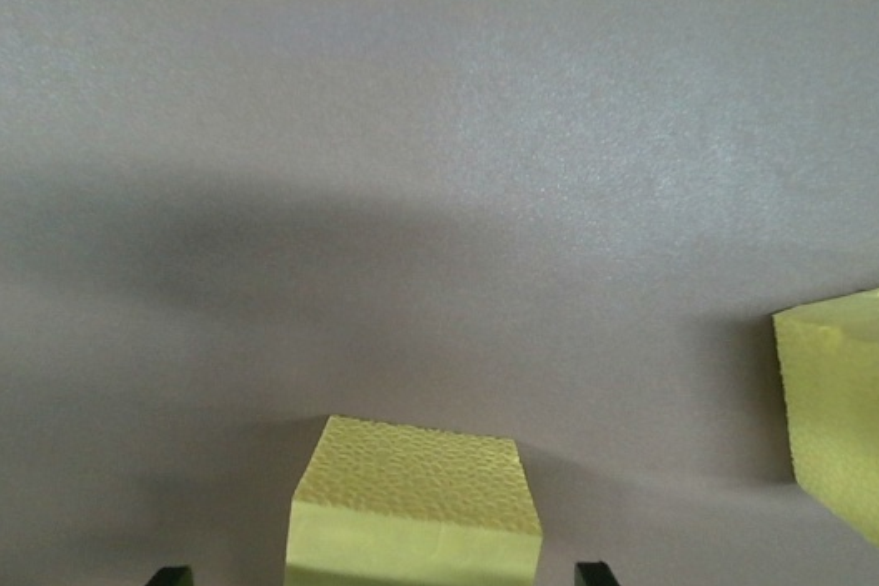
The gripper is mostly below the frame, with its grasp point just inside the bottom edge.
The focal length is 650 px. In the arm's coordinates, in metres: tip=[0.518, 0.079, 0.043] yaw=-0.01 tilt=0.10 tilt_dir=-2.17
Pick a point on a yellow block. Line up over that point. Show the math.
Yellow block: pixel (415, 535)
Going straight down, the gripper lands at: (386, 571)
Error right in the picture ≈ 0.008 m
Error up in the picture ≈ 0.015 m
Picture right, in the arm's axes = (cos(yaw), sin(yaw)) = (cos(-0.01), sin(-0.01)) = (1.000, -0.010)
Picture up, in the arm's axes = (-sin(yaw), cos(yaw)) = (0.010, 1.000)
Move = error right × picture right + error up × picture up = 0.008 × (1.000, -0.010) + 0.015 × (0.010, 1.000) = (0.008, 0.015) m
New position = tip + move = (0.518, 0.079) + (0.008, 0.015) = (0.526, 0.094) m
Length of the move = √(0.008² + 0.015²) = 0.017 m
Lined up before moving (within 0.02 m)? 0.017 < 0.02, so yes
